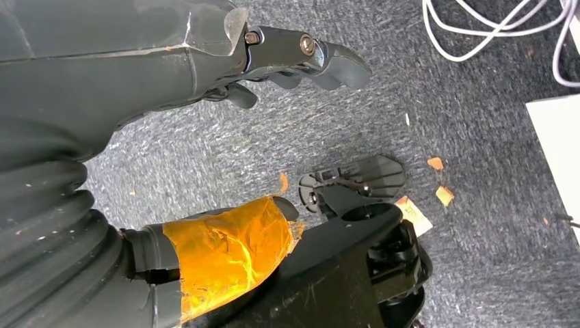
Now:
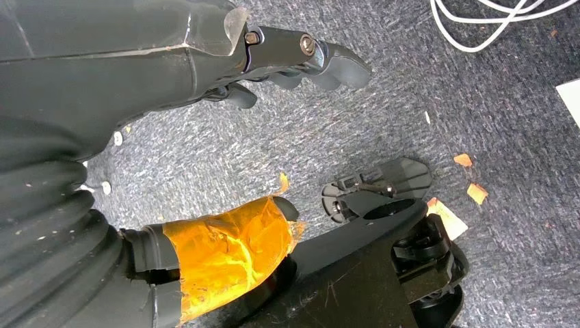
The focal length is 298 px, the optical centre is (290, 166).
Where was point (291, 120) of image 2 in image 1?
[275, 107]
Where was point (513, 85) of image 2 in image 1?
[489, 97]
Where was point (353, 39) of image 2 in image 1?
[344, 34]
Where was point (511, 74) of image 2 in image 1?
[489, 87]
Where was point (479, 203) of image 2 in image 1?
[445, 204]
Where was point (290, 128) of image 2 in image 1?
[273, 115]
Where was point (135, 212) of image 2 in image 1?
[105, 185]
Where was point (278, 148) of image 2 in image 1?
[259, 134]
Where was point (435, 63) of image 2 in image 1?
[420, 67]
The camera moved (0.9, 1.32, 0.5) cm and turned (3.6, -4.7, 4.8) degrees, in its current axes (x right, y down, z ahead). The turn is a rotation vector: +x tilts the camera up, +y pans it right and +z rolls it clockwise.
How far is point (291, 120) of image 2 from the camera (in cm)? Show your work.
Match in image 1: (275, 107)
Lens distortion: small
Corrected for the turn = (275, 107) rotated by (-3.6, 4.7, -4.8) degrees = (295, 127)
Disparity in y = 127 - 120 = 7 px, too small to triangulate
Depth by eye ~ 61.3 cm
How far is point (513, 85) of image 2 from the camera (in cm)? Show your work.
Match in image 1: (489, 97)
Lens distortion: small
Corrected for the turn = (489, 97) rotated by (-3.6, 4.7, -4.8) degrees = (517, 95)
Disparity in y = 95 - 85 = 10 px
Pixels from centre = 95 - 166 = -71 px
Depth = (focal length * move down - pixels from centre * move ahead) / disparity = (298 * 1.32 - (-71) * 0.5) / 10 = (393.36 - (-35.5)) / 10 = 428.86 / 10 = 42.9 cm
